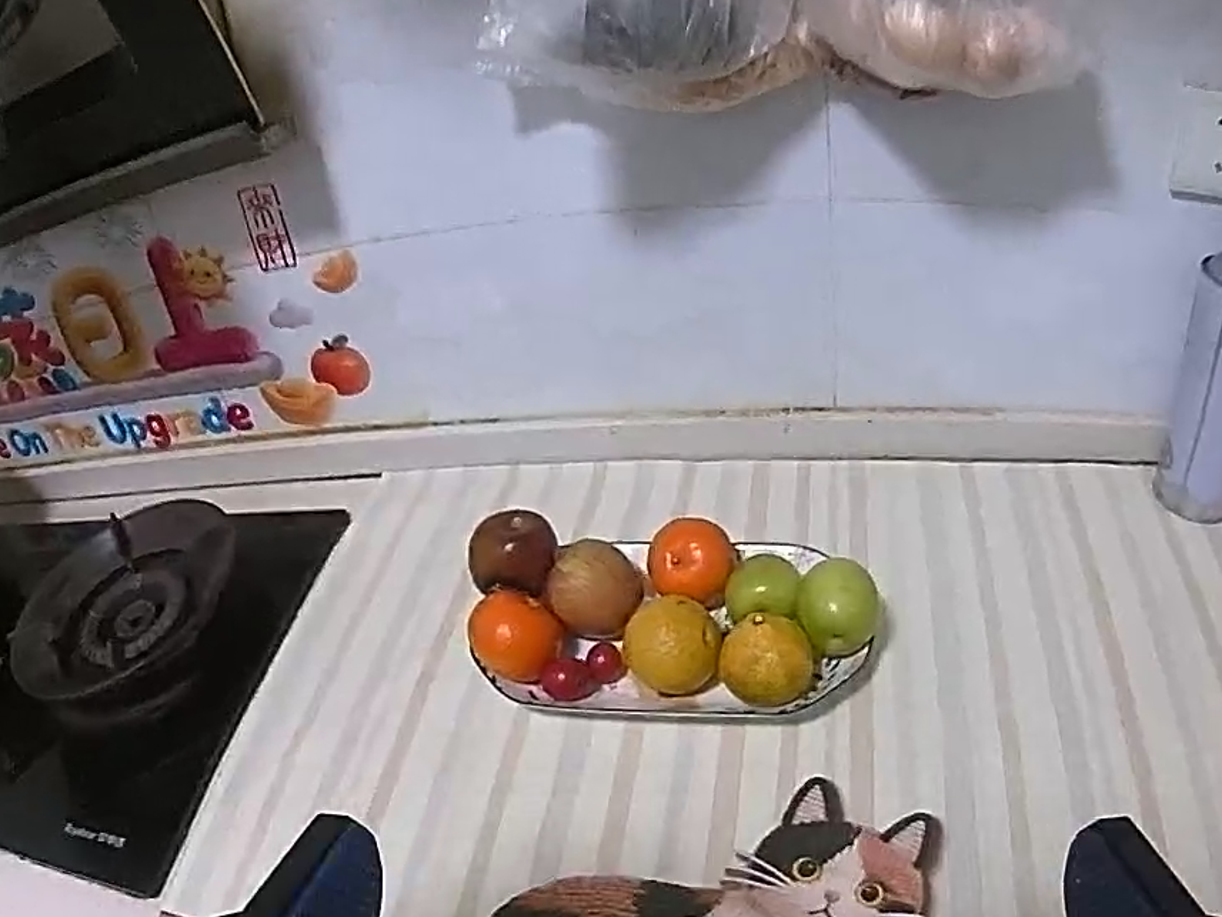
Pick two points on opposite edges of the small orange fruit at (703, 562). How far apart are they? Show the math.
Physical span ≈ 6.0 cm
Endpoints: (650, 548), (733, 570)
Span in the image = √((733 − 650)² + (570 − 548)²) = 86 px
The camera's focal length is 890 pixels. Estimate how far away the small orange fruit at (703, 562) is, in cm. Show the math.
Distance from the camera = focal length × physical span ÷ span in the image = 890 × 6.0 ÷ 86 = 62.1 cm
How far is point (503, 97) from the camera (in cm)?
57.4
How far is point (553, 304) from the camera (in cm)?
70.0
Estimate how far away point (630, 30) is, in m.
0.436
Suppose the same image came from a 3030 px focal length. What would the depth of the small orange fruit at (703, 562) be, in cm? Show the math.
Distance from the camera = focal length × physical span ÷ span in the image = 3030 × 6.0 ÷ 86 = 211.4 cm
